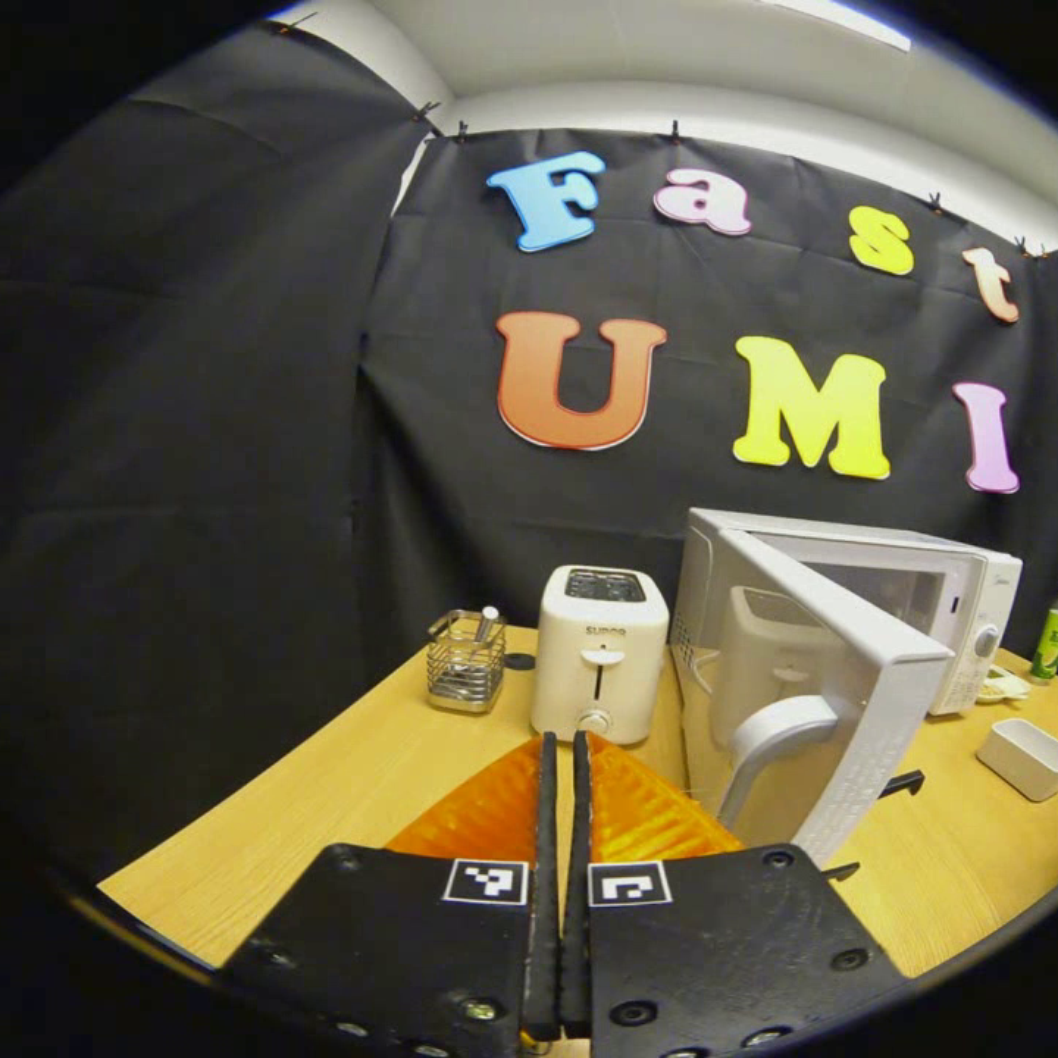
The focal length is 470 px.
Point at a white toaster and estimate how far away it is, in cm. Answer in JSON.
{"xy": [603, 604], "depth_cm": 41.1}
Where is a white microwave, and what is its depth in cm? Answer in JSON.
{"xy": [804, 685], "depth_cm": 16.4}
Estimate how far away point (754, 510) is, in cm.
81.2
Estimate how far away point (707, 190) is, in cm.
75.7
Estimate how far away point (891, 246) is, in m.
0.738
